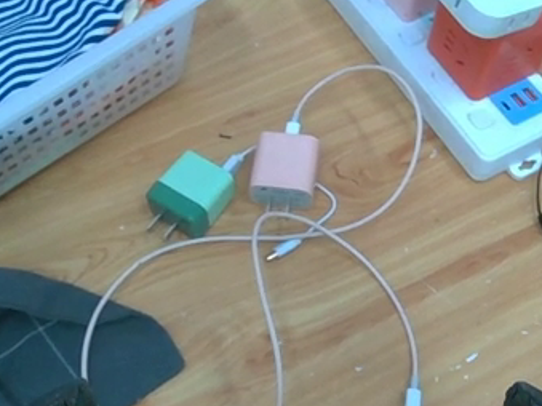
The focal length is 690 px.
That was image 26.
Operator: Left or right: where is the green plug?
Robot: left
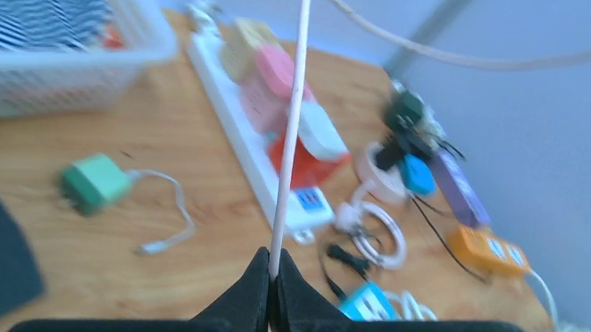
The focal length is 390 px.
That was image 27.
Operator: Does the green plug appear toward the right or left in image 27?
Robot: left
